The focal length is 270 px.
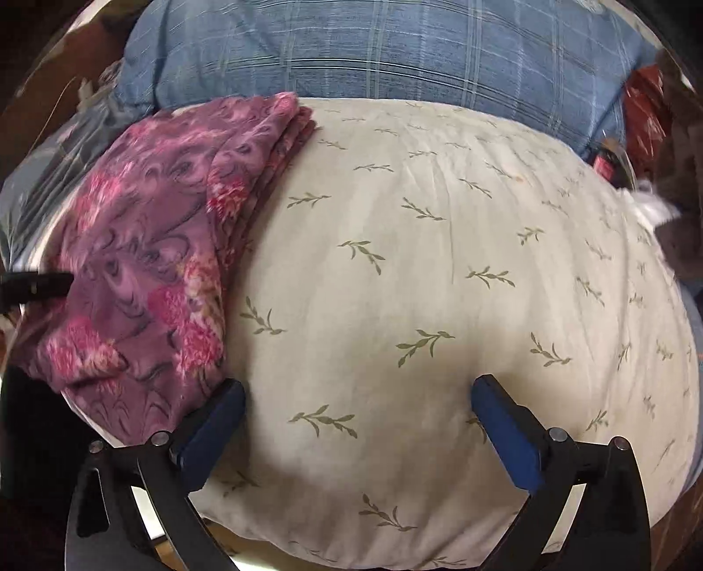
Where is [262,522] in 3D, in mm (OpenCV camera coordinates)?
(-43, 100, 87)

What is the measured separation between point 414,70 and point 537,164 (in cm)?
25.8

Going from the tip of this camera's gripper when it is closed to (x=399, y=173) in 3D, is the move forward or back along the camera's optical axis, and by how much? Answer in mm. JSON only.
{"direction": "forward", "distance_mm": 61}

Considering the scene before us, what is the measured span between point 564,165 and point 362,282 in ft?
1.03

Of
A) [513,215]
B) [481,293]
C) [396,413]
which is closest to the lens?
[396,413]

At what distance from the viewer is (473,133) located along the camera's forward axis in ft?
0.81

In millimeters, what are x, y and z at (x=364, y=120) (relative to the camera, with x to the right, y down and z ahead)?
(8, -190, 245)

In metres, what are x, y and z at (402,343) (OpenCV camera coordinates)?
(0.022, 0.021, 0.127)

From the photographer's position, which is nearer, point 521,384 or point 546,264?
point 521,384

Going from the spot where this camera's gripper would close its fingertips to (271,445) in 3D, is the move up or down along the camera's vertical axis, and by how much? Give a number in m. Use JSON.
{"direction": "down", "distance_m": 0.028}

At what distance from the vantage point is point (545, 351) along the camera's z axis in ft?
0.43

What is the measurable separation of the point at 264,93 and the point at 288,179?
0.37 m

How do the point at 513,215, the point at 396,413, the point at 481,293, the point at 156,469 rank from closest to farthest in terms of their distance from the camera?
the point at 156,469 < the point at 396,413 < the point at 481,293 < the point at 513,215

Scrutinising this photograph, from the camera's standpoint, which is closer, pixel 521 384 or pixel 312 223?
pixel 521 384

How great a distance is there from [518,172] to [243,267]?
0.25 metres

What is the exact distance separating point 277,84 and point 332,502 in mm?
567

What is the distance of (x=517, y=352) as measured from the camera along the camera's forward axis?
13.0cm

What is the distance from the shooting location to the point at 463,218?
167 millimetres

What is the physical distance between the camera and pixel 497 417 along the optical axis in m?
0.09

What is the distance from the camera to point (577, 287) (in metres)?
0.15

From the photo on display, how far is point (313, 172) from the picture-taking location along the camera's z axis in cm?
18.8

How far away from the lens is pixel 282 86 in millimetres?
369

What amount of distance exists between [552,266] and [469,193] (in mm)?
82

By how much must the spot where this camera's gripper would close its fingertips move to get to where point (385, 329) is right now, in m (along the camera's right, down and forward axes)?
(0.013, -0.022, 0.001)

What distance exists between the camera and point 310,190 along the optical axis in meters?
0.18

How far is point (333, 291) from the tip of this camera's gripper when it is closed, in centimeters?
4.3

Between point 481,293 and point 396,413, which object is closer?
point 396,413
